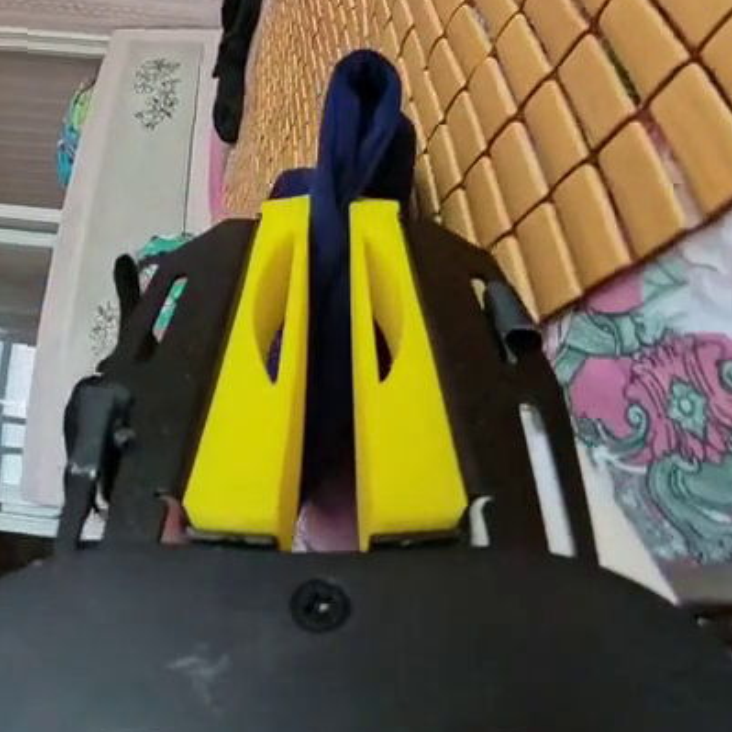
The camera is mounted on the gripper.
**Question:** Depth to the spot at pixel (x=239, y=79), please. Tell me briefly.
**Answer:** The spot at pixel (x=239, y=79) is at a depth of 106.2 cm.

**Question:** Depth to the spot at pixel (x=452, y=180), please. Tell me briefly.
**Answer:** The spot at pixel (x=452, y=180) is at a depth of 22.2 cm.

**Question:** Depth to the spot at pixel (x=98, y=105), please. Tell me briefly.
**Answer:** The spot at pixel (x=98, y=105) is at a depth of 148.9 cm.

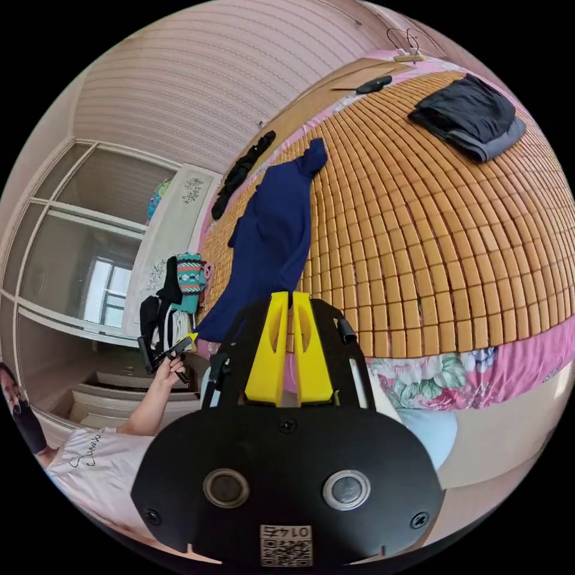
**Question:** Depth to the spot at pixel (x=216, y=368), please. Tell me briefly.
**Answer:** The spot at pixel (x=216, y=368) is at a depth of 6.5 cm.

**Question:** Depth to the spot at pixel (x=170, y=334), please. Tell me briefly.
**Answer:** The spot at pixel (x=170, y=334) is at a depth of 77.5 cm.

**Question:** Depth to the spot at pixel (x=311, y=263), please. Tell me briefly.
**Answer:** The spot at pixel (x=311, y=263) is at a depth of 33.7 cm.

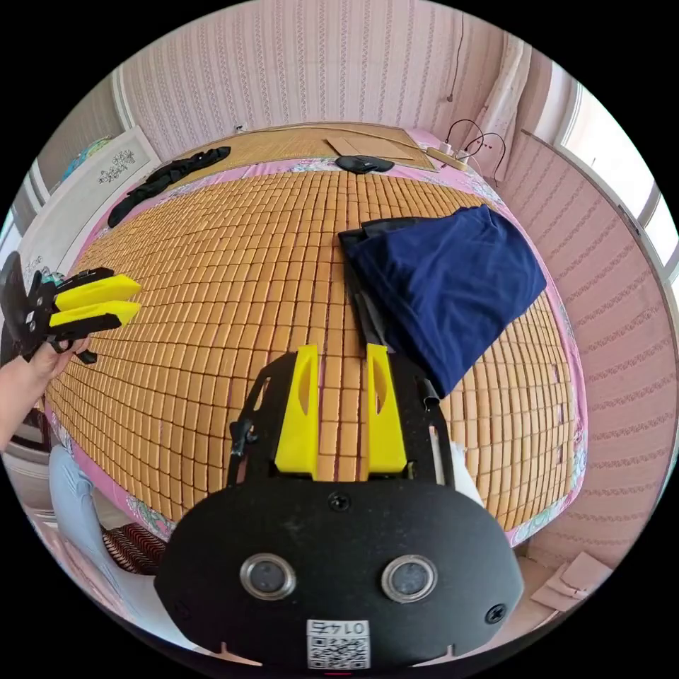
**Question:** Depth to the spot at pixel (x=201, y=271), please. Tell me briefly.
**Answer:** The spot at pixel (x=201, y=271) is at a depth of 29.4 cm.

**Question:** Depth to the spot at pixel (x=230, y=207), please. Tell me briefly.
**Answer:** The spot at pixel (x=230, y=207) is at a depth of 36.2 cm.

**Question:** Depth to the spot at pixel (x=513, y=371), please. Tell me briefly.
**Answer:** The spot at pixel (x=513, y=371) is at a depth of 23.8 cm.

